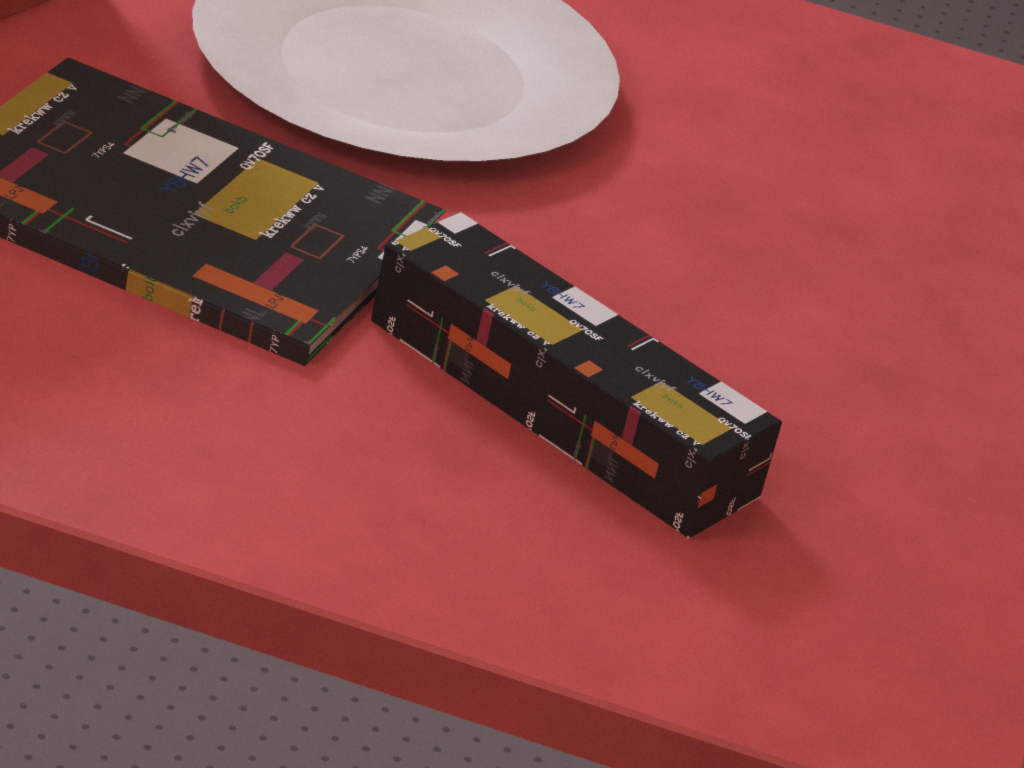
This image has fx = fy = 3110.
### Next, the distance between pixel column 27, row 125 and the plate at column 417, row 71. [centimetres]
~21 centimeters

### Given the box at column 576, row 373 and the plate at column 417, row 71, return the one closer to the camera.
the box

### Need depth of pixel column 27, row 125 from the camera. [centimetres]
~138 centimeters

